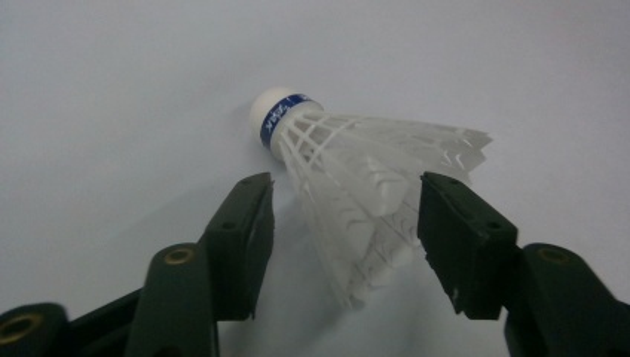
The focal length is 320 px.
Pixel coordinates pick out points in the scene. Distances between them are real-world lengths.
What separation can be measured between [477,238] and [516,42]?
164 mm

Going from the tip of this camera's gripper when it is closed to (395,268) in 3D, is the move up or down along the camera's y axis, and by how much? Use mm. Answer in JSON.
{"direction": "down", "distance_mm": 26}

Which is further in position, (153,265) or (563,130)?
(563,130)

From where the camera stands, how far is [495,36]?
18.0cm

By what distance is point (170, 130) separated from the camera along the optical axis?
0.444 feet

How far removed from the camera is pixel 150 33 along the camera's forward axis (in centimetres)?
15.6

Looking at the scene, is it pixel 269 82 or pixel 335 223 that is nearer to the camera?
pixel 335 223

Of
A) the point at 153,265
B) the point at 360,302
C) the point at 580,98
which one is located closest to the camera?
the point at 153,265

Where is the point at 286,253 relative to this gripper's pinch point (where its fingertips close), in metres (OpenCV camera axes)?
(-0.020, 0.020, 0.005)

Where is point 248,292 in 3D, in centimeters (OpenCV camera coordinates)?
(-1.4, 2.4, 6.9)

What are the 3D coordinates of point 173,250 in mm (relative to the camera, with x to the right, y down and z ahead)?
(-29, 15, 66)

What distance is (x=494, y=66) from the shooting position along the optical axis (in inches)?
6.71

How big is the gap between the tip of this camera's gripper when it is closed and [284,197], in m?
0.026

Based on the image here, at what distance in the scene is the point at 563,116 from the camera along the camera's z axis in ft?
0.527

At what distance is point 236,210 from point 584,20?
24.1 cm

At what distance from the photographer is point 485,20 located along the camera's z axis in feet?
0.608

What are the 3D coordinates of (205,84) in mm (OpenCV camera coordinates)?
(-50, -43, 147)

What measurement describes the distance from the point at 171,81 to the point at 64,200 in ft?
0.213

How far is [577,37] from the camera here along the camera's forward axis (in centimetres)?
18.7

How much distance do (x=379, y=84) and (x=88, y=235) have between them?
0.451ft

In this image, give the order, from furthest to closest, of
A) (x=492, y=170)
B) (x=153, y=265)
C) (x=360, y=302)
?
(x=492, y=170), (x=360, y=302), (x=153, y=265)

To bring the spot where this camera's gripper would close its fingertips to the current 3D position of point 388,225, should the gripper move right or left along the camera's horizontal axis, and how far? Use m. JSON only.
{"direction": "right", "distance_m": 0.019}

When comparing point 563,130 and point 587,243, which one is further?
point 563,130

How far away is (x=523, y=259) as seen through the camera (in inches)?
2.55

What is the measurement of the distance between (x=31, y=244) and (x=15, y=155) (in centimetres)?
3.9

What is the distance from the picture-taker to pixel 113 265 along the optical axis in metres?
0.111
